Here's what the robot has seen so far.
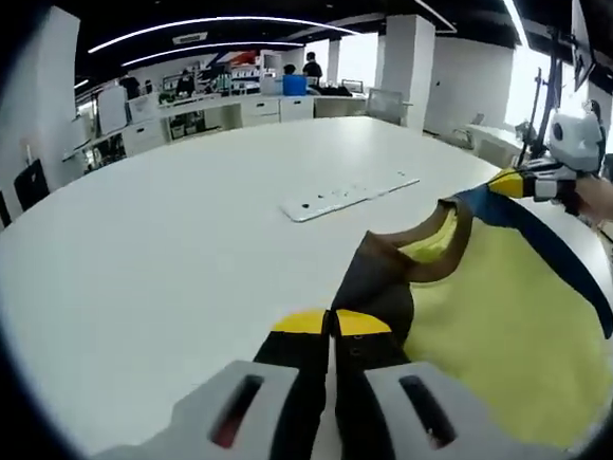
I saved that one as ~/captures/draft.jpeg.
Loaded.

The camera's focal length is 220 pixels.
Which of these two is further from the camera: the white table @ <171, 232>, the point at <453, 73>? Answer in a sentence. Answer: The point at <453, 73> is more distant.
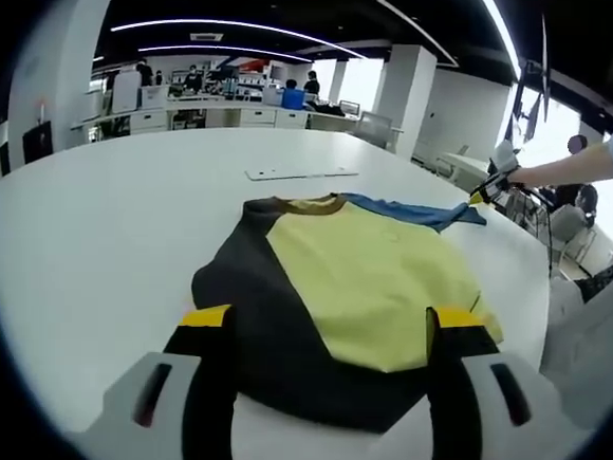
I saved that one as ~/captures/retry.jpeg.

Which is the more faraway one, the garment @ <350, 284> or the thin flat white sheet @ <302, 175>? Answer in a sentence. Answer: It's the thin flat white sheet.
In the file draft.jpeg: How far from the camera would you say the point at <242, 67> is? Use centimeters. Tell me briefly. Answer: 446.2 cm, roughly.
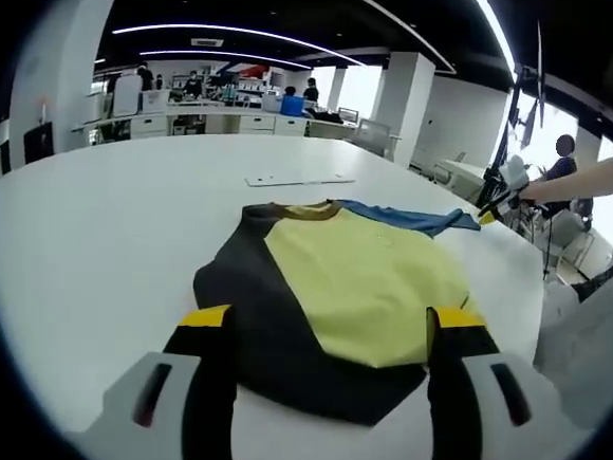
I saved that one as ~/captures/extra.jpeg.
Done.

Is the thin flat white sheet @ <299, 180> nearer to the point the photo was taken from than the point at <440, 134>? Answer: yes
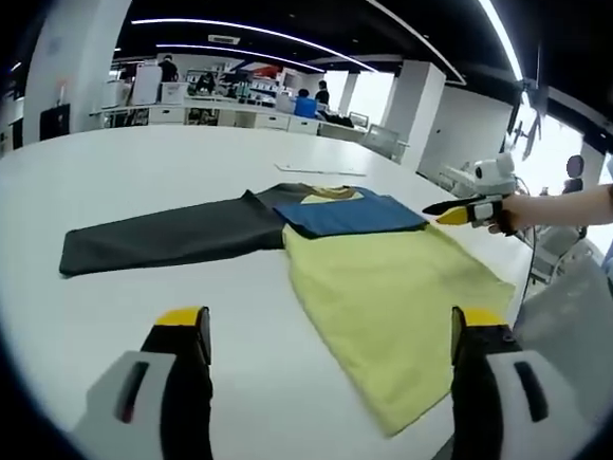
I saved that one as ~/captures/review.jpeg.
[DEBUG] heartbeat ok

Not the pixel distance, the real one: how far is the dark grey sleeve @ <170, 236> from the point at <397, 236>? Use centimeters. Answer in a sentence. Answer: My estimate is 35.5 cm.
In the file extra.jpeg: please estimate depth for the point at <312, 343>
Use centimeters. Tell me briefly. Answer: Roughly 17.3 cm from the viewpoint.
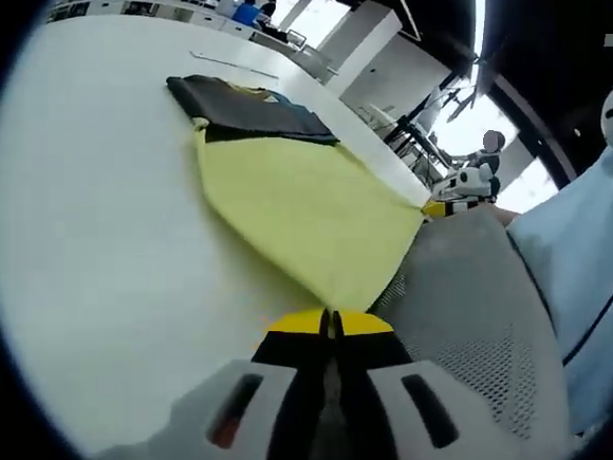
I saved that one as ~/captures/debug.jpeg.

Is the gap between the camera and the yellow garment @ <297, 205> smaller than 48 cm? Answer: yes
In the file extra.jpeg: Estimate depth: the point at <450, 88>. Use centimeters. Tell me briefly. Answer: 335.5 cm from the camera.
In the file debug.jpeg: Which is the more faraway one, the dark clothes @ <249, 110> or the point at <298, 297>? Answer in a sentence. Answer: The dark clothes @ <249, 110>, it's more distant.
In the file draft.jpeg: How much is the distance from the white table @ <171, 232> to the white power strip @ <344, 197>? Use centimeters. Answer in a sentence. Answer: The distance is about 25.7 cm.
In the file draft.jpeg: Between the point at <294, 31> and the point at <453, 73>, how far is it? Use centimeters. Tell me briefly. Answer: Around 426.8 cm, point to point.
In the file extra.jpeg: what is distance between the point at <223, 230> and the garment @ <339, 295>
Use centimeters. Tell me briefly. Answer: Roughly 19.3 cm in a straight line.
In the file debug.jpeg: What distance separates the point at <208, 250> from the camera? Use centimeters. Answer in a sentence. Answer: The depth is 15.5 cm.
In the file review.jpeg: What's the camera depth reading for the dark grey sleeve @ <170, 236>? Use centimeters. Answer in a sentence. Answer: It's about 24.3 cm away.
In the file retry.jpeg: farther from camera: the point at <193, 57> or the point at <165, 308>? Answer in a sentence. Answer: The point at <193, 57>, it's more distant.
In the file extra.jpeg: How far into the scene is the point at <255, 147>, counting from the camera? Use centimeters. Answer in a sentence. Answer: The camera is 73.9 cm from the point at <255, 147>.
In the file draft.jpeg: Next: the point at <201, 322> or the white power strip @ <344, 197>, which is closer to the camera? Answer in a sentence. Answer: It looks like the point at <201, 322> is nearer.
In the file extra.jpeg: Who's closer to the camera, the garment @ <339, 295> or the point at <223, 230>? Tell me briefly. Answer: The garment @ <339, 295>, it seems.
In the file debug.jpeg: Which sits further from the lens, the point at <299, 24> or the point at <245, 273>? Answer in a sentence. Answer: The point at <299, 24> is further away.
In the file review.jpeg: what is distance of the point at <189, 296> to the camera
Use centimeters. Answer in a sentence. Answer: Its depth is about 18.5 cm.
